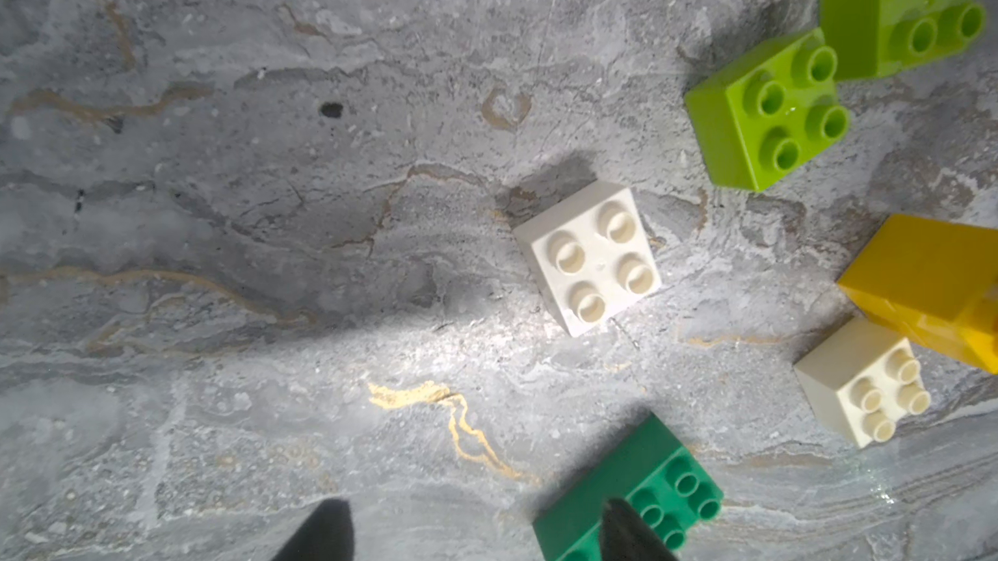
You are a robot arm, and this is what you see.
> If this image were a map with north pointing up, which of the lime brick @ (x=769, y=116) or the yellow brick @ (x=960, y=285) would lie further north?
the lime brick
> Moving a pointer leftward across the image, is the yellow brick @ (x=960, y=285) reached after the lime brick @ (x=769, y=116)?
no
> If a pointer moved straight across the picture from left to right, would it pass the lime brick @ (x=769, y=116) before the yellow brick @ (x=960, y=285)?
yes
